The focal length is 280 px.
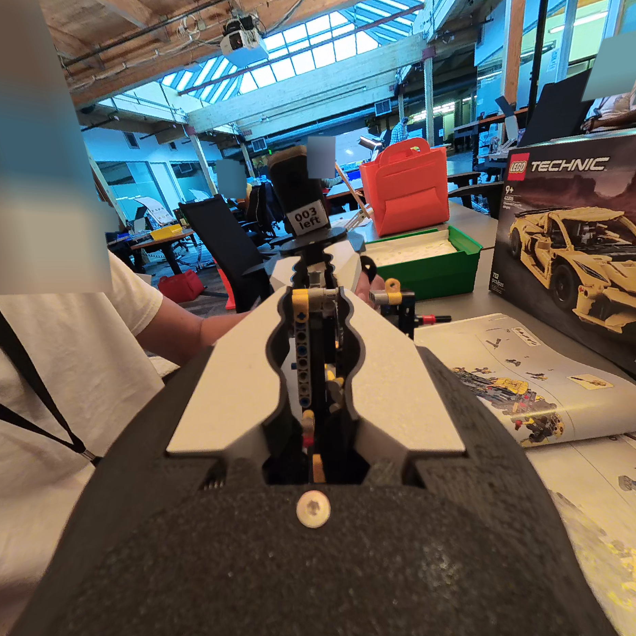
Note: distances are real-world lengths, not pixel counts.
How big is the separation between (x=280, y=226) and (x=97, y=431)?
4.580 metres

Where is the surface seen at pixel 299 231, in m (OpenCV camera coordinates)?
(-0.021, -0.098, 0.310)

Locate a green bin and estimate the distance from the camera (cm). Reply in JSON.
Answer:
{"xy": [427, 261], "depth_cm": 56.7}

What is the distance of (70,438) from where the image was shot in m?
0.323

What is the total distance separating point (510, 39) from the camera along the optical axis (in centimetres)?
377.2

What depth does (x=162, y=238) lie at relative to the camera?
323.8 centimetres

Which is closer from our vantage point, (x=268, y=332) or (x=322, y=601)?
(x=322, y=601)

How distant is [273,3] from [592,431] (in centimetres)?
586.1

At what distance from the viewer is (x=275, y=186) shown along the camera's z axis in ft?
0.891

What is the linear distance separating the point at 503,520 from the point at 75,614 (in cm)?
7.0

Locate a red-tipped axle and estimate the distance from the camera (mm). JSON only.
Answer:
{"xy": [429, 318], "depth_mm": 210}

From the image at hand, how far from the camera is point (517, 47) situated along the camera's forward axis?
382.0cm

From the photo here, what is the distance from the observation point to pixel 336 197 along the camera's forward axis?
9.886 feet

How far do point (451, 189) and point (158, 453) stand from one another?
220.8 cm

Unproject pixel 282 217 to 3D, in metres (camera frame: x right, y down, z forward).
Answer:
(-0.566, -1.596, 4.350)

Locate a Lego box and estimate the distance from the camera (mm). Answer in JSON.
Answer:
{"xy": [576, 240], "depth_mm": 376}

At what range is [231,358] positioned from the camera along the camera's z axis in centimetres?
8.9

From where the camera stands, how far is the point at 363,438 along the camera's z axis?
0.229 feet

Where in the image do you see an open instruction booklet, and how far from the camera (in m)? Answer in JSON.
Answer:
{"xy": [523, 375], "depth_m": 0.356}

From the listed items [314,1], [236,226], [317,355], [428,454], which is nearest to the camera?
[428,454]

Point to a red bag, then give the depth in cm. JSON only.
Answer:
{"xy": [406, 190], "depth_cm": 102.3}

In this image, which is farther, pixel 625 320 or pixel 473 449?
pixel 625 320
